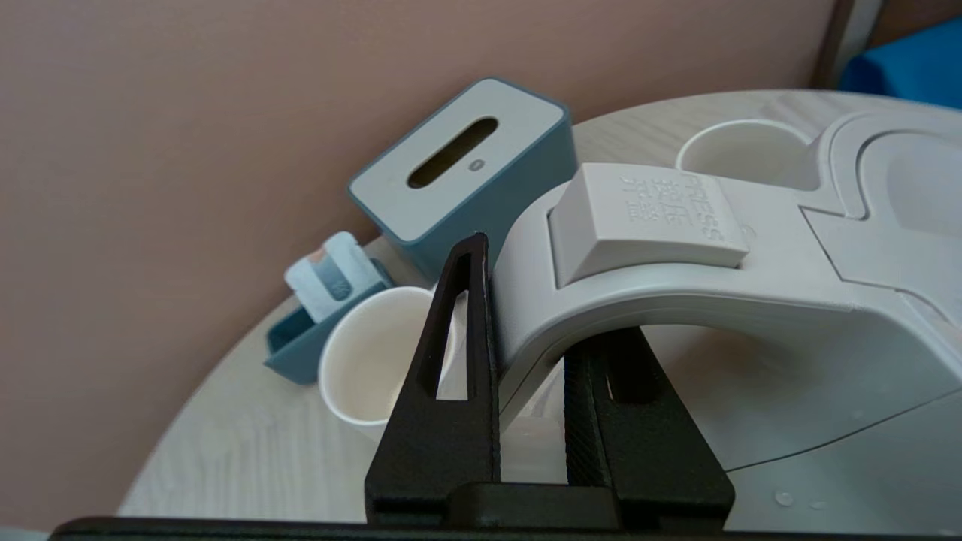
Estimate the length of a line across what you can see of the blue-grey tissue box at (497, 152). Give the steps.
True size ≈ 17.7 cm
Edge pixels: (395, 245), (554, 102)
Size in pixels = √((554 − 395)² + (245 − 102)²) = 214 px
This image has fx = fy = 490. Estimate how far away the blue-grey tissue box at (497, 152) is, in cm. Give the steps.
Distance from the camera = focal length × true size ÷ size in pixels = 490 × 17.7 ÷ 214 = 40.5 cm
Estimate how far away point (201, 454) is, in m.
0.426
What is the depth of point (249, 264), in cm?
46.8
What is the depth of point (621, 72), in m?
0.521
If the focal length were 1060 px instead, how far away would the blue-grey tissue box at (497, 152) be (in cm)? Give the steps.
Distance from the camera = focal length × true size ÷ size in pixels = 1060 × 17.7 ÷ 214 = 87.7 cm
